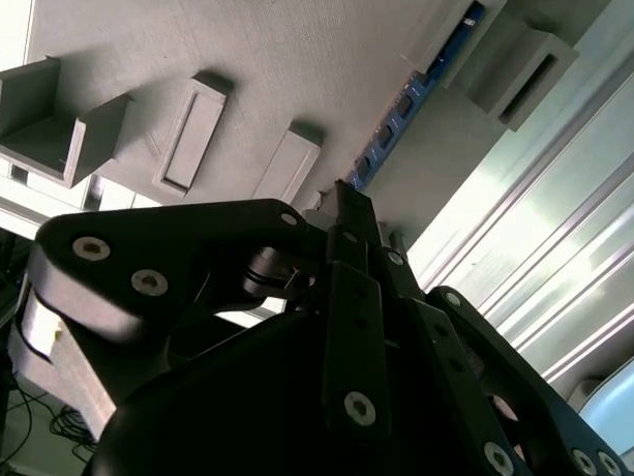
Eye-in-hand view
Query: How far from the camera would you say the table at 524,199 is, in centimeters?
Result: The table at 524,199 sits about 21.5 cm away.
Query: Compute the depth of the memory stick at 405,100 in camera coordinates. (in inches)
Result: Estimated at 6.8 in.
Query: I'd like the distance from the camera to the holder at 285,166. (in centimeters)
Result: 19.4 cm or so.
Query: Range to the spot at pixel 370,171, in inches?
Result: Estimated at 7.0 in.
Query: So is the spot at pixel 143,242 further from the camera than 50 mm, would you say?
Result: Yes.
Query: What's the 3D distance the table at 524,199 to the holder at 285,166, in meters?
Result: That's roughly 0.127 m.
